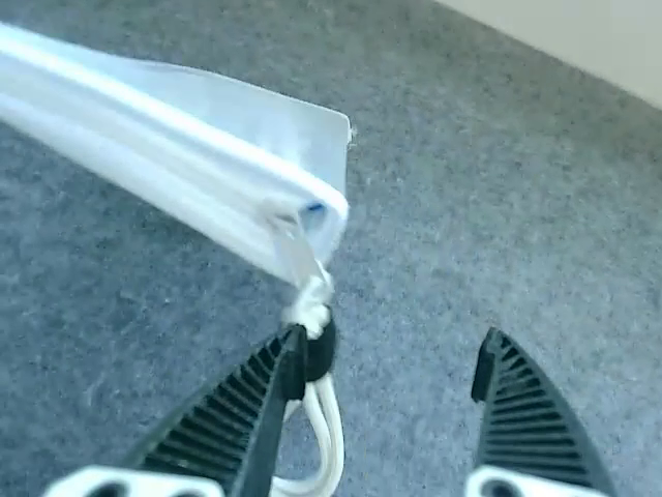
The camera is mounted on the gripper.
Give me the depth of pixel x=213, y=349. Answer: about 23.2 centimeters
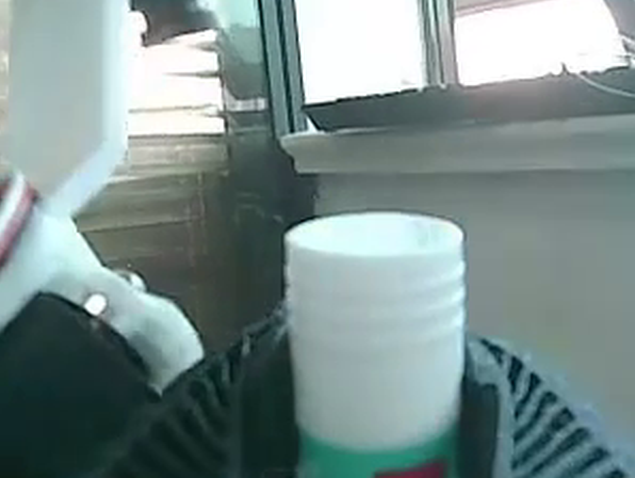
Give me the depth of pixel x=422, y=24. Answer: about 82.0 centimeters
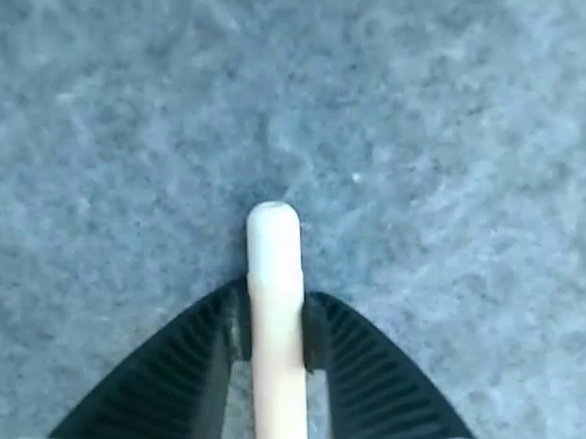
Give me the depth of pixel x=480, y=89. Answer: about 13.1 centimeters
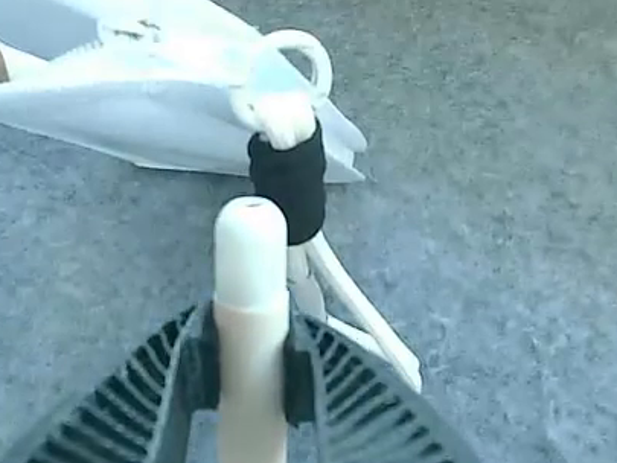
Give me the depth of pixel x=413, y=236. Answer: about 31.2 centimeters
